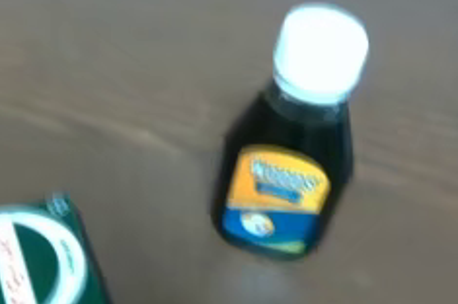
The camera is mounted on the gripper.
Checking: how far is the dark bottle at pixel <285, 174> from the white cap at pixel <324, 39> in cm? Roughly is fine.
Approx. 6 cm.
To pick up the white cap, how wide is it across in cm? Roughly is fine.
Approx. 3 cm.
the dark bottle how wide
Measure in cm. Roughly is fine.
Approx. 5 cm.
